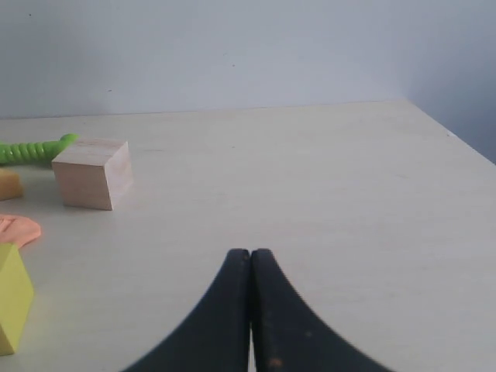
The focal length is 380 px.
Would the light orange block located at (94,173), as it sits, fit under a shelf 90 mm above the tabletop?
Yes
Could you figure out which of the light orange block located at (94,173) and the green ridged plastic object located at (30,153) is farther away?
The green ridged plastic object
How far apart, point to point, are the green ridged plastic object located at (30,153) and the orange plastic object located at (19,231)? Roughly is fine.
161 mm
